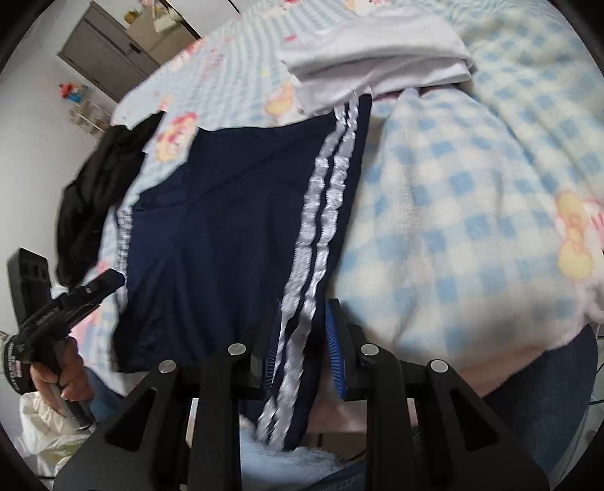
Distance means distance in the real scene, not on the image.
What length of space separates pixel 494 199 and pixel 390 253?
0.072 meters

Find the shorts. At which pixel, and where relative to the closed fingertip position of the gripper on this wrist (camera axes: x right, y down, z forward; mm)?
[227, 208], offset (-68, -70, 71)

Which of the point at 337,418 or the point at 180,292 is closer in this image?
the point at 337,418

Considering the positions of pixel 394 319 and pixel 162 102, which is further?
pixel 162 102

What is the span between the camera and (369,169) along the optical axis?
0.143 m

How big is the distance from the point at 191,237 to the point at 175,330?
0.304ft

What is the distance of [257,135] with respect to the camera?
22.1cm

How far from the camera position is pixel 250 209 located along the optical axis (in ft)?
0.610

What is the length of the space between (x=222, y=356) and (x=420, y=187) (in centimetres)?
13.1

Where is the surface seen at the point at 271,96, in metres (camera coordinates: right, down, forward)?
(-0.040, -0.198, 0.259)

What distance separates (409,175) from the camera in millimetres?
126

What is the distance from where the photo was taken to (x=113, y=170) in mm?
353

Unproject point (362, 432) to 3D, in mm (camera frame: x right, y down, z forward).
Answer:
(37, 113, 103)

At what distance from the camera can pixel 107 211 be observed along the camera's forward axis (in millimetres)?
398

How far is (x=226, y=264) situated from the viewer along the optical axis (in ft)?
0.594

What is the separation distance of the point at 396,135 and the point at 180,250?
0.221 m

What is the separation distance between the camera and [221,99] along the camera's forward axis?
1.110 ft

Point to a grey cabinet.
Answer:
[110, 49]
